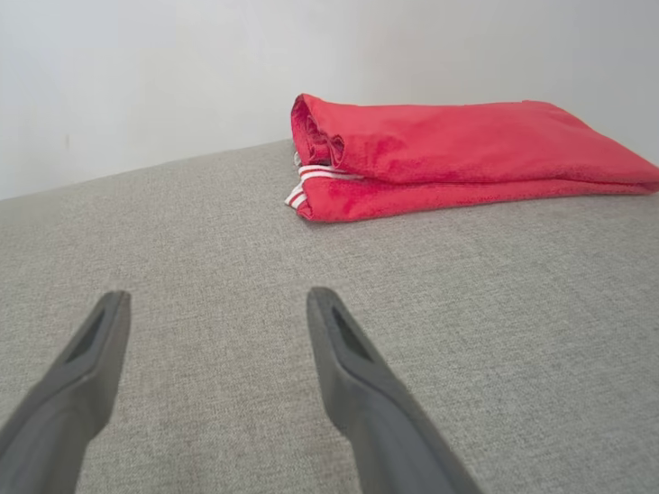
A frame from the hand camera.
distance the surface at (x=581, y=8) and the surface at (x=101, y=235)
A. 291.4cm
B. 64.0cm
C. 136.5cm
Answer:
B.
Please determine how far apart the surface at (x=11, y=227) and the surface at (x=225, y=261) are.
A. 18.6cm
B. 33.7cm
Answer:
A.
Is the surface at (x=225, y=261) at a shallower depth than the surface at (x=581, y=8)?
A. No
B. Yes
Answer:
B.
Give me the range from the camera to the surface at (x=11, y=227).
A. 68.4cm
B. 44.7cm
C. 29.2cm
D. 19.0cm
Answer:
C.
